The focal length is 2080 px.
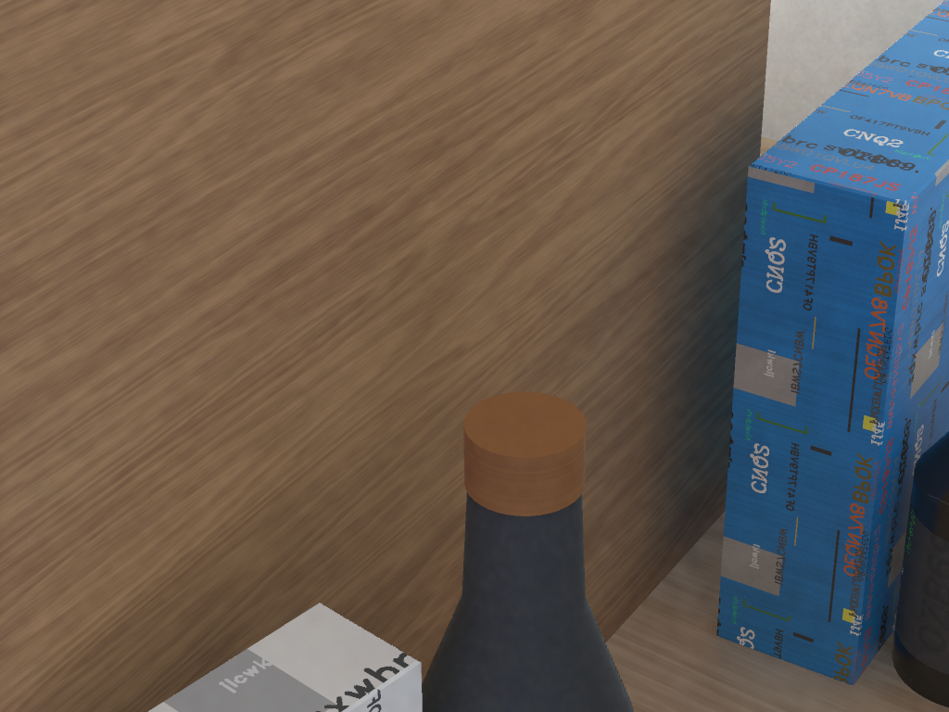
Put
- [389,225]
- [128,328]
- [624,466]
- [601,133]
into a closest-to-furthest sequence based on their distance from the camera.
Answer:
[128,328]
[389,225]
[601,133]
[624,466]

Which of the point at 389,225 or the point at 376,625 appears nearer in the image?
the point at 389,225

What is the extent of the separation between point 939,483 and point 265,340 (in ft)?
0.97

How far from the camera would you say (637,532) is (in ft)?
2.62

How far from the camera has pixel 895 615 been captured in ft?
2.63

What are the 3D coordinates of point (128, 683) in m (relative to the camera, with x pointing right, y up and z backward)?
(-0.088, -0.083, -0.530)

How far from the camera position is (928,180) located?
0.69m

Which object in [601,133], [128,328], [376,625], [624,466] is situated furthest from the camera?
[624,466]

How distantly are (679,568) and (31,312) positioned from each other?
1.429 feet

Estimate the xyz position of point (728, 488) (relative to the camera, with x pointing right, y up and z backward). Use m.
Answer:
(0.094, -0.049, -0.768)

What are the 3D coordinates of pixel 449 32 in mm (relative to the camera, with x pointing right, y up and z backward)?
(-7, 90, -578)

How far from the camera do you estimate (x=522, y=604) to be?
518mm

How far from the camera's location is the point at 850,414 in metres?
0.72

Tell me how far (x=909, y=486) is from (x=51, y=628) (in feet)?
1.25

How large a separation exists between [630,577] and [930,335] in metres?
0.15

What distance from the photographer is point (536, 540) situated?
0.51m

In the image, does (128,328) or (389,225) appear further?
(389,225)

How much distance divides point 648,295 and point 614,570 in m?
0.11

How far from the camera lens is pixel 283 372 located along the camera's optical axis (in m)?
0.55

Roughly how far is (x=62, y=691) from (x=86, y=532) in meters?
0.04

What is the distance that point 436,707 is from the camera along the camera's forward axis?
0.54 meters

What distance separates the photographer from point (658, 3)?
2.259 ft

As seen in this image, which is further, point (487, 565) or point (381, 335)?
point (381, 335)
